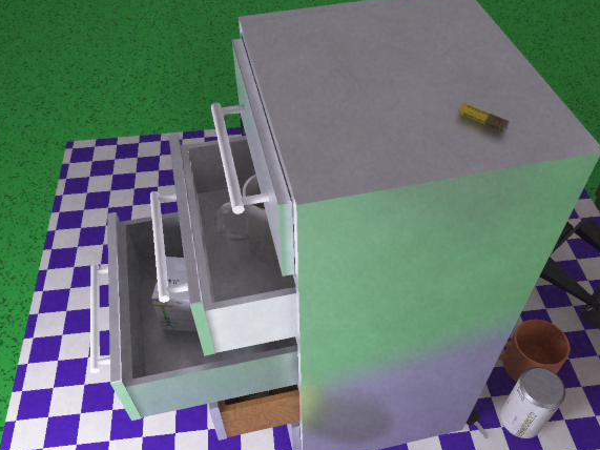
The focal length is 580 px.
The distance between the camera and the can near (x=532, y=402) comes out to 844 millimeters.
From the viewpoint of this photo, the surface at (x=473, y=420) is 946 millimeters away.
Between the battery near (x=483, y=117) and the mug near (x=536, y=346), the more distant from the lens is the mug.
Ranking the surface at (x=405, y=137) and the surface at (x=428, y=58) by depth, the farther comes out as the surface at (x=428, y=58).
